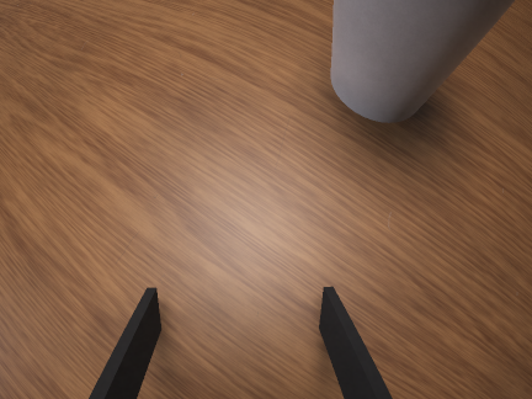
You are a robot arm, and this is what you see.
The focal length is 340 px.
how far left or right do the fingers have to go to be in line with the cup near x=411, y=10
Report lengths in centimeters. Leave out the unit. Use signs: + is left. -6.0
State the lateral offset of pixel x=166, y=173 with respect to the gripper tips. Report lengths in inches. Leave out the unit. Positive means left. 1.5
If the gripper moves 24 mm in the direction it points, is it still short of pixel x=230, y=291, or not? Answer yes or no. No.
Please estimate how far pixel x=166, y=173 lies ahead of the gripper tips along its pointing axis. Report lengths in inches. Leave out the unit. 1.8
